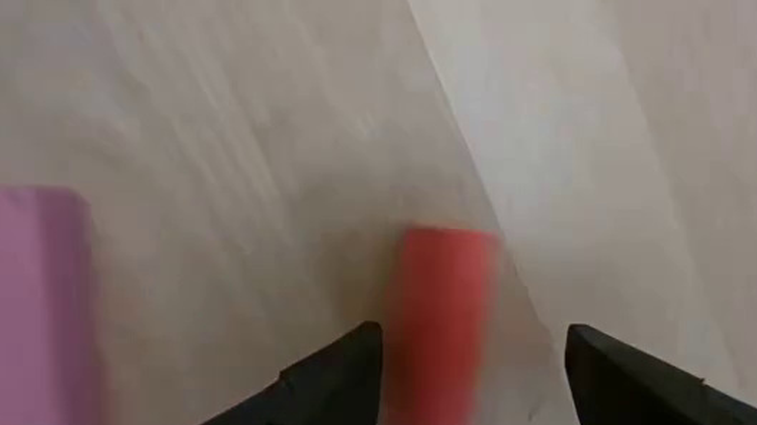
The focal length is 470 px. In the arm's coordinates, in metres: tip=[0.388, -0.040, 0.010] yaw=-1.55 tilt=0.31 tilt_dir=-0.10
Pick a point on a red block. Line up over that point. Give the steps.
Red block: at (442, 344)
Going straight down, the gripper lands at: (475, 330)
Offset right in the picture ≈ -0.009 m
Offset up in the picture ≈ -0.003 m
Picture right, in the arm's axes = (cos(yaw), sin(yaw)) = (cos(-1.55), sin(-1.55)) = (0.021, -1.000)
Picture up, in the arm's axes = (-sin(yaw), cos(yaw)) = (1.000, 0.021)
Move = offset right × picture right + offset up × picture up = -0.009 × (0.021, -1.000) + (-0.003) × (1.000, 0.021) = (-0.003, 0.009) m
Goal = tip + move = (0.388, -0.040) + (-0.003, 0.009) = (0.385, -0.031) m
Distance to move = √((-0.003)² + 0.009²) = 0.009 m
Lined up to begin with (within 0.02 m)? 0.009 < 0.02, so yes
